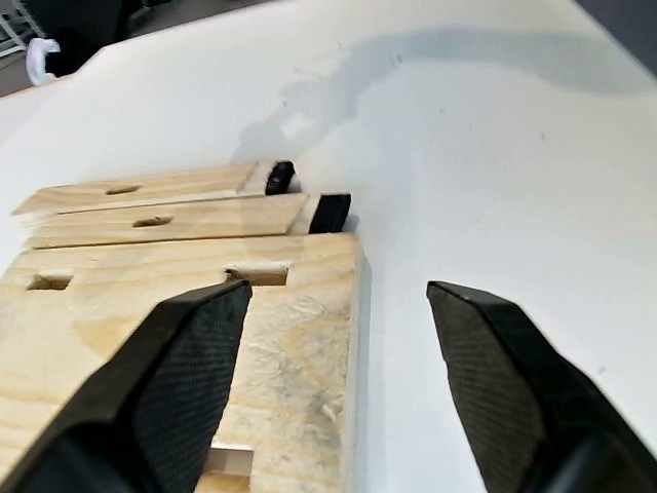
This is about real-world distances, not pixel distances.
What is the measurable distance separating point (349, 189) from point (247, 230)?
7.8 cm

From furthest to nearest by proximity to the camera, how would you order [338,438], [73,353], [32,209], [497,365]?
1. [32,209]
2. [73,353]
3. [338,438]
4. [497,365]

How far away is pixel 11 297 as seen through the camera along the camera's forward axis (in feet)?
0.63

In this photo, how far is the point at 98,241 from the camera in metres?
0.20

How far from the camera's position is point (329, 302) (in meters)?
0.14

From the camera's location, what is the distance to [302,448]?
0.361ft

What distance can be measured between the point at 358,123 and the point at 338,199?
102 mm

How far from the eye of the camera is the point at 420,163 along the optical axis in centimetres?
21.2

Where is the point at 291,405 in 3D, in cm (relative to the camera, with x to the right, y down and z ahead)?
(-1.7, 5.2, 11.8)

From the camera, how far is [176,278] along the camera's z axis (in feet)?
0.54

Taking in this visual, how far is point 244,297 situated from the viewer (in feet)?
0.31

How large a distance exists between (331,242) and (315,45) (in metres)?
0.31

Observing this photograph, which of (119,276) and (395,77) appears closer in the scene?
(119,276)

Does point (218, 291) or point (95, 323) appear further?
point (95, 323)

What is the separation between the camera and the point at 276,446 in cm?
11.1

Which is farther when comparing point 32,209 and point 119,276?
point 32,209

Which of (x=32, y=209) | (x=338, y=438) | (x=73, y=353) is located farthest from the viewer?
(x=32, y=209)

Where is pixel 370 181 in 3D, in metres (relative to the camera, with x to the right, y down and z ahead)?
(0.024, -0.059, 0.213)

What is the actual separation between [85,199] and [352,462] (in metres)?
0.27

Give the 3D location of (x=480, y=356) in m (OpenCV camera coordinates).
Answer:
(0.032, 0.019, 0.067)

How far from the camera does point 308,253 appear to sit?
159 millimetres

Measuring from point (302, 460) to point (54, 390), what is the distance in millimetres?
127

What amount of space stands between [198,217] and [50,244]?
11.3 centimetres
